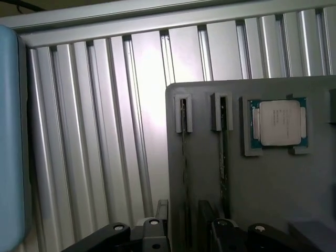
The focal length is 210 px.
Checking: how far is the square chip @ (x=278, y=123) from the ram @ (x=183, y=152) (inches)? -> approximately 3.6 in
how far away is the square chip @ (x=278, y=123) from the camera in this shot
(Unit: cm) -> approximately 19.1 cm
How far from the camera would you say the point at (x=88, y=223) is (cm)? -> approximately 21.9 cm
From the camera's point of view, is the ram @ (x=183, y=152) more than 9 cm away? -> yes
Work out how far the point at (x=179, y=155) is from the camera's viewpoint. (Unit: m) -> approximately 0.208 m
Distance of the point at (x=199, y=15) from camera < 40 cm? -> yes
